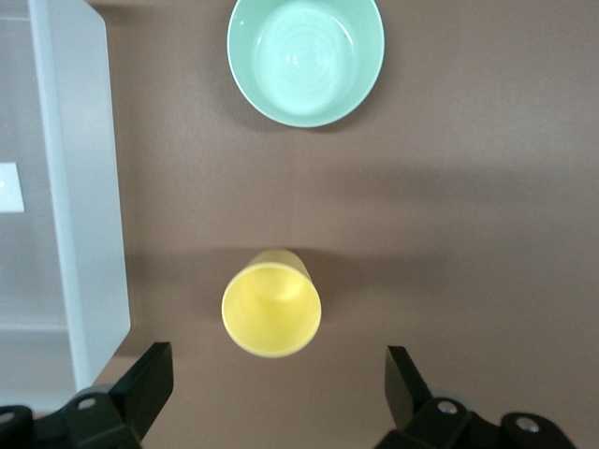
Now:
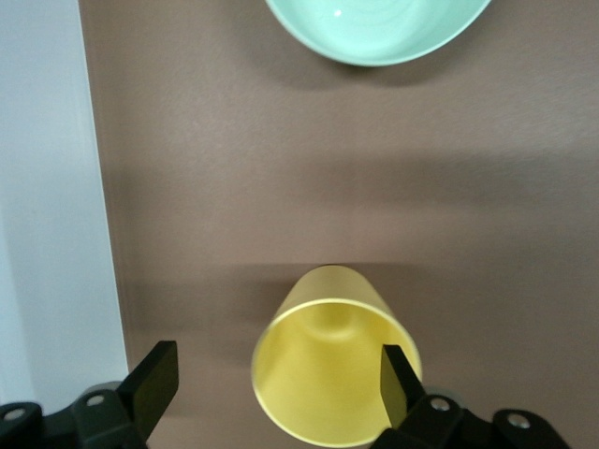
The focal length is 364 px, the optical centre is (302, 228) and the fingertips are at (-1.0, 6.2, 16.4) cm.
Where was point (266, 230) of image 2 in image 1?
[232, 224]
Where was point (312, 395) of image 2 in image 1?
[258, 327]
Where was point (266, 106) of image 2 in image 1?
[235, 141]
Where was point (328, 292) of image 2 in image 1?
[271, 260]
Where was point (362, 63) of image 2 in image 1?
[296, 124]
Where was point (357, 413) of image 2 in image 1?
[288, 338]
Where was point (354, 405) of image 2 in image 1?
[285, 334]
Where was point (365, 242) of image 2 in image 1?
[300, 234]
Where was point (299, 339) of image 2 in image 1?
[252, 296]
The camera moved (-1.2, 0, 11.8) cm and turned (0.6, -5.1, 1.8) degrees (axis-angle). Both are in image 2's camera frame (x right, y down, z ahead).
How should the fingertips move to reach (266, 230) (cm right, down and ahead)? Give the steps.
Same point in image 1: (232, 224)
Lens distortion: small
Without the rotation = (232, 224) rotated by (-0.6, 5.1, -1.8) degrees = (265, 230)
Parallax in x = 265 - 266 = -1 px, too small to triangulate
Depth ~ 23.7 cm
Right of the camera = (x - centre x) * depth / focal length = (266 - 302) * 23.7 / 364 = -2.3 cm
Down from the camera = (y - centre y) * depth / focal length = (230 - 228) * 23.7 / 364 = 0.1 cm
Offset = (right, down, depth) - fingertips = (-2.3, 0.1, 23.7) - (-1.0, 6.2, 16.4) = (-1.3, -6.1, 7.3) cm
Between the fingers? no
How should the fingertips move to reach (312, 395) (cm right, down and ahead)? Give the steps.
Same point in image 1: (258, 327)
Lens distortion: small
Without the rotation = (258, 327) rotated by (-0.6, 5.1, -1.8) degrees = (294, 331)
Parallax in y = 331 - 395 = -64 px
Pixels from centre = 331 - 228 = 103 px
Depth = (focal length * move down - pixels from centre * move ahead) / parallax = (364 * 0 - 103 * 11.8) / (-64) = (0 - 1215.4) / (-64) = -1215.4 / (-64) = 19.0 cm
Right of the camera = (x - centre x) * depth / focal length = (312 - 302) * 19.0 / 364 = 0.5 cm
Down from the camera = (y - centre y) * depth / focal length = (395 - 228) * 19.0 / 364 = 8.7 cm
Offset = (right, down, depth) - fingertips = (0.5, 8.7, 19.0) - (-1.0, 6.2, 16.4) = (1.5, 2.5, 2.6) cm
Between the fingers? no
